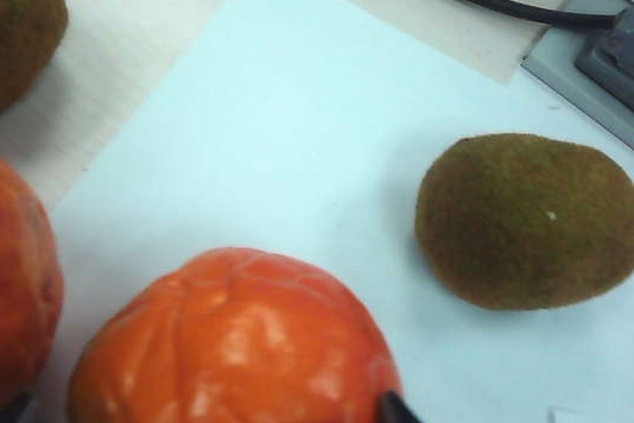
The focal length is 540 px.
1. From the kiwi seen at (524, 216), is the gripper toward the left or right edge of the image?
Left
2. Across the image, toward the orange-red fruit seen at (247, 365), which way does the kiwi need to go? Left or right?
Left
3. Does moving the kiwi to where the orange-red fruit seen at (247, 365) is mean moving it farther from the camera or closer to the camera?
Closer
